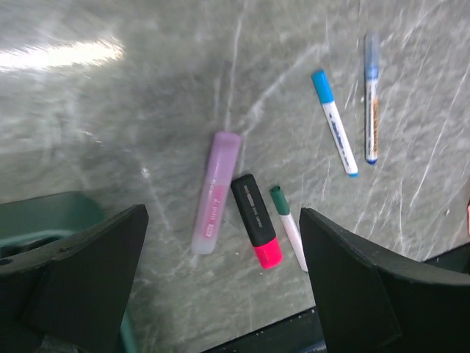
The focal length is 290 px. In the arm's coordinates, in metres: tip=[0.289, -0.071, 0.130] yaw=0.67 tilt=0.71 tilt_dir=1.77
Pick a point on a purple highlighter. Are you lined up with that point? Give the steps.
Purple highlighter: at (215, 193)
Where the gripper would land if lowered straight down: (181, 165)
Offset right in the image: about 0.026 m
Offset up in the image: about -0.023 m
Image right, in the arm's axes = (cos(yaw), sin(yaw)) = (cos(0.67), sin(0.67)) = (0.784, 0.621)
Image up, in the arm's axes = (-sin(yaw), cos(yaw)) = (-0.621, 0.784)
Move = offset right * image right + offset up * image up = 0.026 * (0.784, 0.621) + (-0.023) * (-0.621, 0.784) = (0.035, -0.002) m
Goal = tip + move = (0.289, -0.071) + (0.035, -0.002) = (0.324, -0.073) m
Distance to move = sqrt(0.035^2 + (-0.002)^2) = 0.035 m
Lined up (within 0.02 m)? 0.035 >= 0.02, so no
